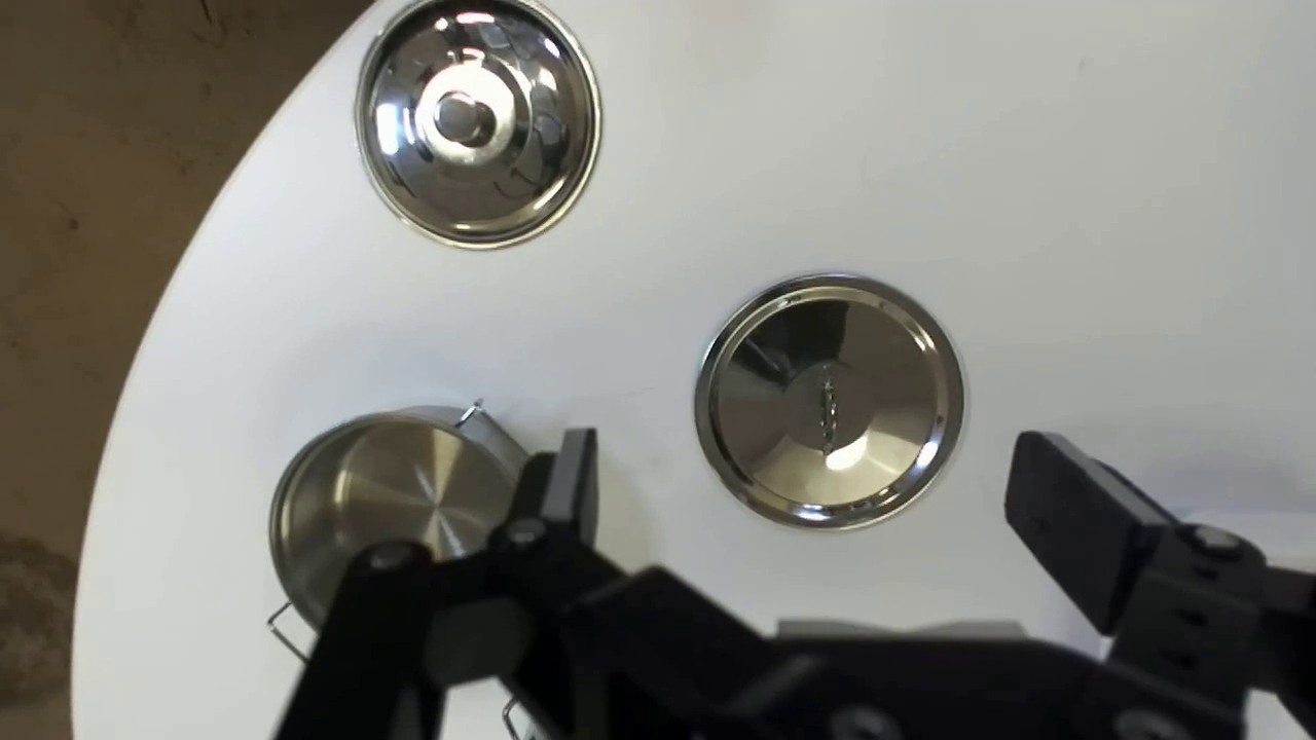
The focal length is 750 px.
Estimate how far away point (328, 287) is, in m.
0.302
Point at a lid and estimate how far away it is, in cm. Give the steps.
Pixel: (829, 394)
Edges: (750, 505), (908, 297)
Size in pixels = sqrt((908 - 750)^2 + (505 - 297)^2) = 261 px
True size ≈ 10.1 cm
Distance = focal length * true size / size in pixels = 750 * 10.1 / 261 = 29.0 cm
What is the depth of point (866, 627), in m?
0.307
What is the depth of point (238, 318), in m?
0.308
